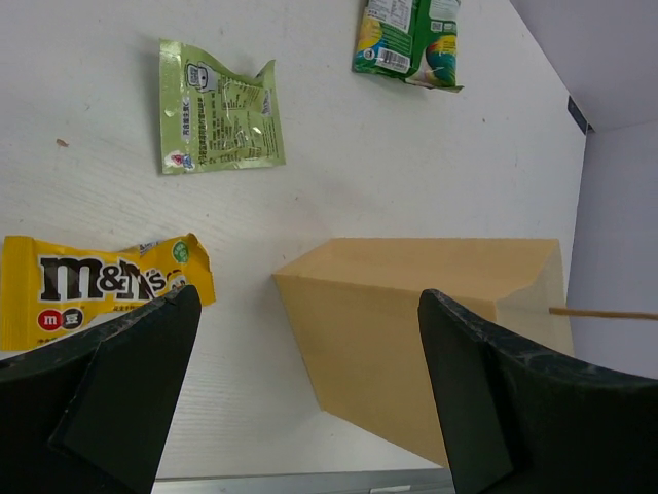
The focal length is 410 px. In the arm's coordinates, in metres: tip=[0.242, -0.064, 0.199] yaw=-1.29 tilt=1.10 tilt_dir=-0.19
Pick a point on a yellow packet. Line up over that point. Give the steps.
Yellow packet: pixel (58, 287)
Going straight down, the gripper lands at: (153, 281)
Error right in the image ~ -0.058 m
Error up in the image ~ -0.001 m
Image right, in the arm's axes = (cos(yaw), sin(yaw)) = (cos(-1.29), sin(-1.29)) = (0.277, -0.961)
Image up, in the arm's axes = (-sin(yaw), cos(yaw)) = (0.961, 0.277)
Move = error right * image right + error up * image up = -0.058 * (0.277, -0.961) + (-0.001) * (0.961, 0.277) = (-0.017, 0.055) m
New position = tip + move = (0.242, -0.064) + (-0.017, 0.055) = (0.225, -0.009) m
Length of the move = sqrt((-0.017)**2 + 0.055**2) = 0.058 m
Lined up before the move (within 0.02 m)? 0.058 >= 0.02, so no
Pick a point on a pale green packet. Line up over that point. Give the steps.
Pale green packet: pixel (220, 124)
Going straight down, the gripper lands at: (153, 281)
Error right in the image ~ 0.049 m
Error up in the image ~ 0.120 m
Image right, in the arm's axes = (cos(yaw), sin(yaw)) = (cos(-1.29), sin(-1.29)) = (0.277, -0.961)
Image up, in the arm's axes = (-sin(yaw), cos(yaw)) = (0.961, 0.277)
Move = error right * image right + error up * image up = 0.049 * (0.277, -0.961) + 0.120 * (0.961, 0.277) = (0.129, -0.014) m
New position = tip + move = (0.242, -0.064) + (0.129, -0.014) = (0.371, -0.078) m
Length of the move = sqrt(0.129**2 + (-0.014)**2) = 0.130 m
Lined up before the move (within 0.02 m)? 0.130 >= 0.02, so no
